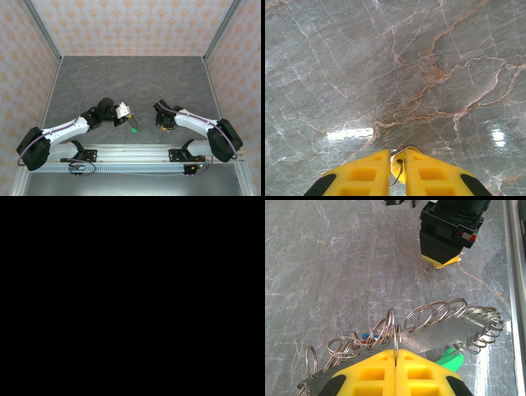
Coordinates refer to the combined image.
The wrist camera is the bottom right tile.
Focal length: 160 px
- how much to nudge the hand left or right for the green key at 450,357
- right: 6.2cm
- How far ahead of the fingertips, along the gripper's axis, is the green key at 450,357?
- 6.5cm
